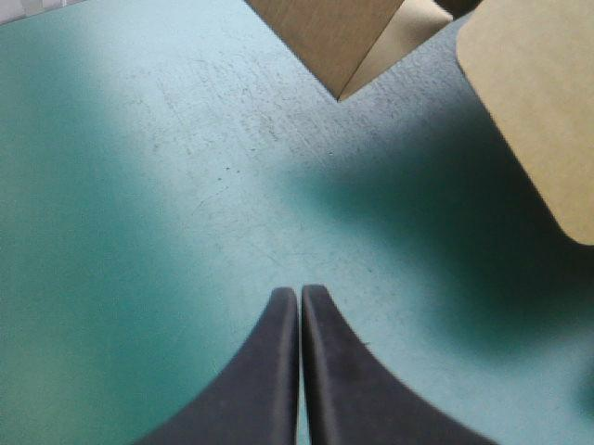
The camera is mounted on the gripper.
Pixel <427, 336> lies at roughly 28.0 centimeters from the camera.
Pixel <192, 369> appears at a camera distance of 28.2 centimeters.
Comparing how far pixel <582, 353> and pixel <83, 200> are from the camera, the nearer is pixel <582, 353>.
